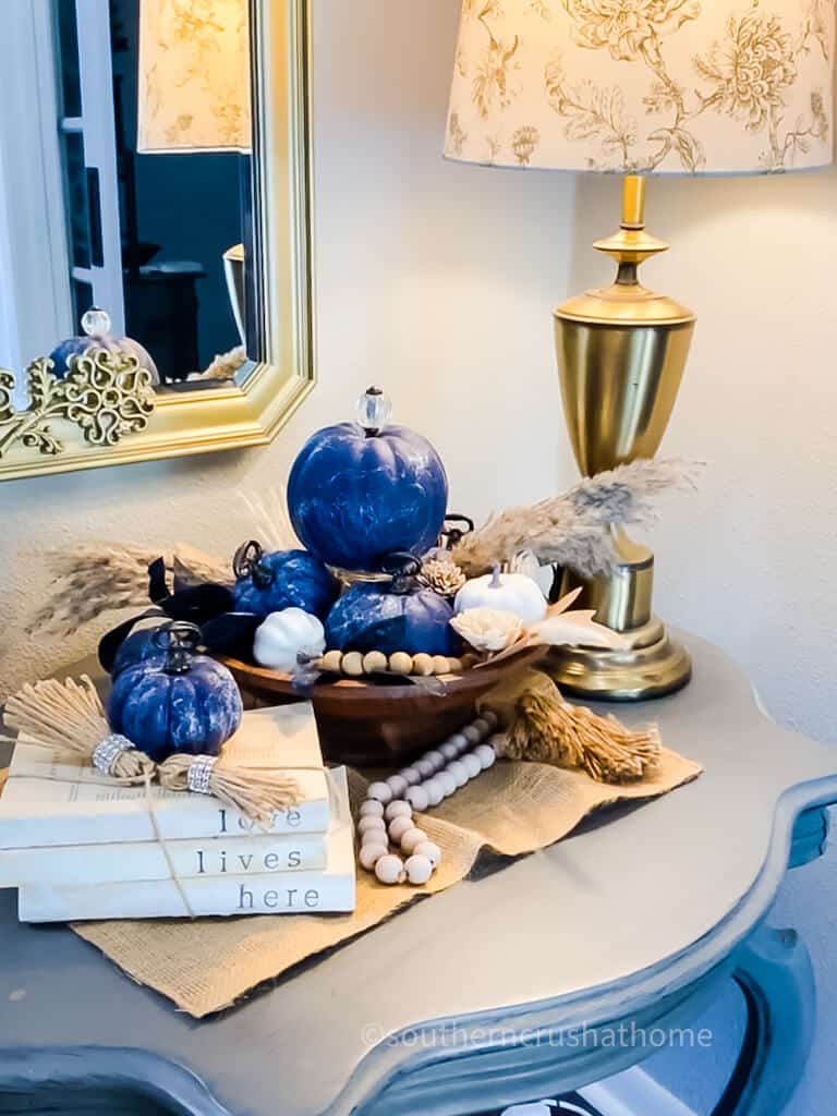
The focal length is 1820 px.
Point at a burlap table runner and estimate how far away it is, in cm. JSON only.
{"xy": [291, 938], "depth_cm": 140.9}
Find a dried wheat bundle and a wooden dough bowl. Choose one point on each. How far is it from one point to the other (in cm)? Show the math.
Dried wheat bundle: pixel (573, 520), depth ≈ 170.9 cm
Wooden dough bowl: pixel (381, 707), depth ≈ 156.7 cm
Gap in the image plane ≈ 24.2 cm
Depth gap = 170.9 - 156.7 = 14.2 cm
Straight-line distance = √(gap in the image plane² + depth gap²) = √(24.2² + 14.2²) = 28.1 cm
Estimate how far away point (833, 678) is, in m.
2.061
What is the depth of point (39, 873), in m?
1.409
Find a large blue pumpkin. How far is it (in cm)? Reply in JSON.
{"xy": [366, 494], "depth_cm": 159.9}
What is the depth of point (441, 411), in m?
2.164
